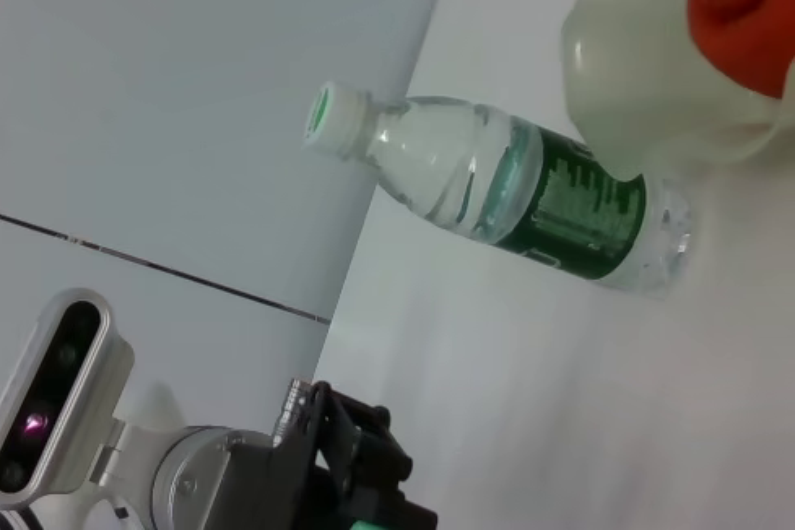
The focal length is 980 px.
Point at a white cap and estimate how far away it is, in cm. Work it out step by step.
Pixel: (337, 114)
Edge pixels: (327, 151), (347, 86)
Apparent size = √((347 − 327)² + (151 − 86)²) = 68 px
Physical size ≈ 2.9 cm
Distance from the camera = focal length × physical size / apparent size = 980 × 2.9 / 68 = 41.8 cm
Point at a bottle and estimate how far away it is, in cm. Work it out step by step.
Pixel: (490, 176)
Edge pixels: (311, 112), (687, 246)
Apparent size = √((687 − 311)² + (246 − 112)²) = 399 px
Physical size ≈ 17.8 cm
Distance from the camera = focal length × physical size / apparent size = 980 × 17.8 / 399 = 43.7 cm
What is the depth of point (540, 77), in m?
0.644
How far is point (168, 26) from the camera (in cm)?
84.8
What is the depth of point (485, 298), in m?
0.610
